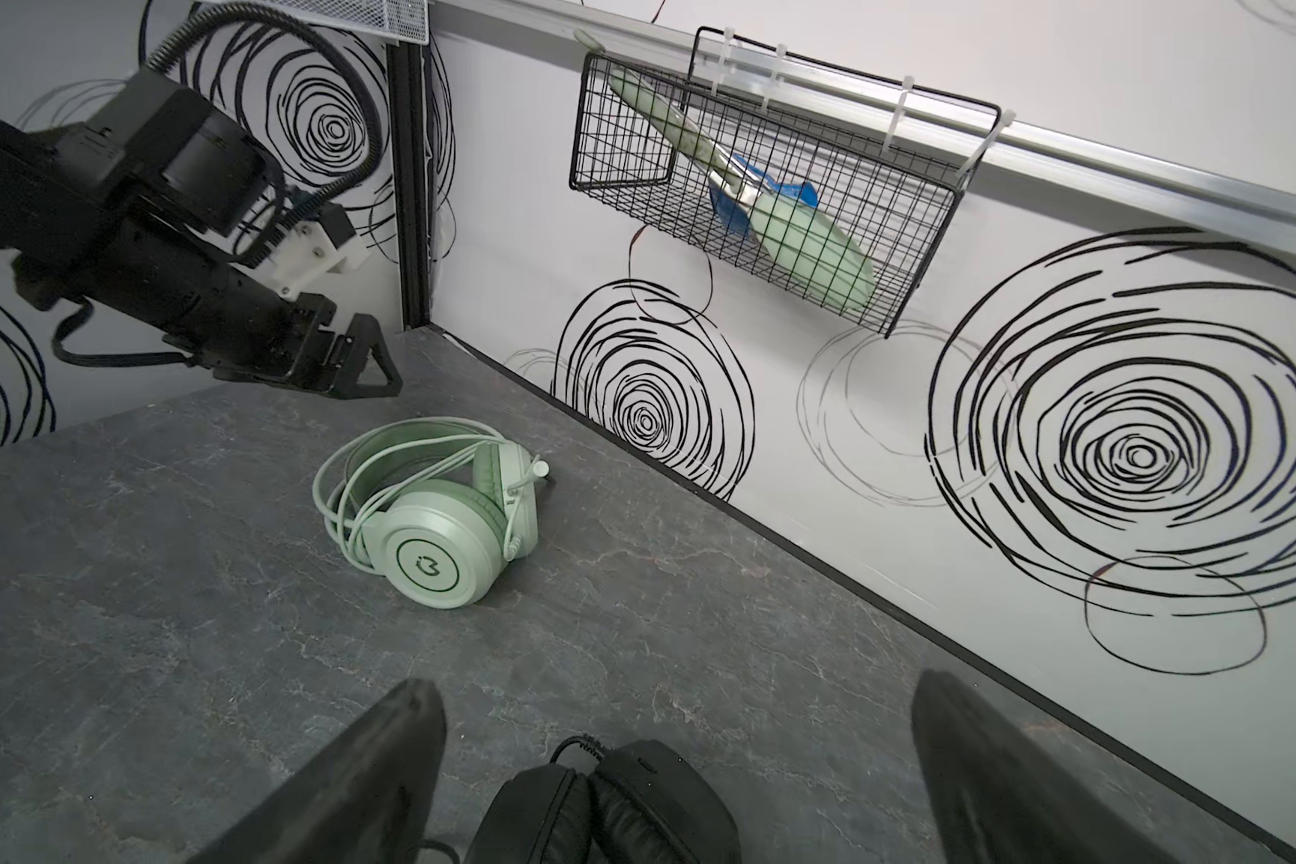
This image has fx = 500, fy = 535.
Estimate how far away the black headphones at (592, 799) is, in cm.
26.8
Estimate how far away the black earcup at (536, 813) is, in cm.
24.8
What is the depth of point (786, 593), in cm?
52.9
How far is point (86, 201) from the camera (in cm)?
24.9
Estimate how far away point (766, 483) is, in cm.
62.1
